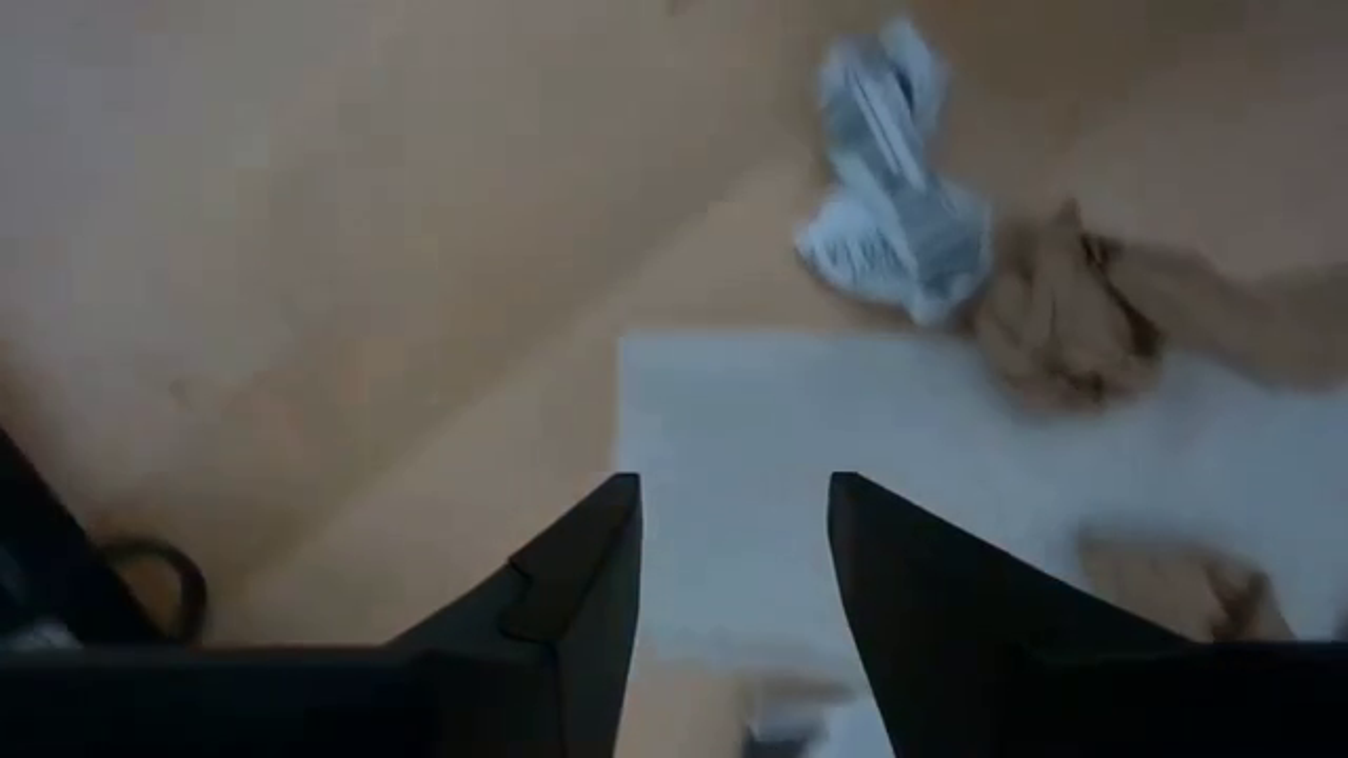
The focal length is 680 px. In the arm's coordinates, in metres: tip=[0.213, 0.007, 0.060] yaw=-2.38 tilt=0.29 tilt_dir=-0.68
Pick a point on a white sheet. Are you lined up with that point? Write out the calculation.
White sheet: pixel (755, 411)
Spot straight below the gripper: (728, 441)
Gap right in the image ≈ 0.007 m
Gap up in the image ≈ 0.009 m
Image right, in the arm's axes = (cos(yaw), sin(yaw)) = (cos(-2.38), sin(-2.38)) = (-0.724, -0.690)
Image up, in the arm's axes = (-sin(yaw), cos(yaw)) = (0.690, -0.724)
Move = gap right × image right + gap up × image up = 0.007 × (-0.724, -0.690) + 0.009 × (0.690, -0.724) = (0.001, -0.011) m
New position = tip + move = (0.213, 0.007) + (0.001, -0.011) = (0.214, -0.004) m
Length of the move = √(0.001² + (-0.011)²) = 0.011 m
Lined up (within 0.02 m)? 0.011 < 0.02, so yes
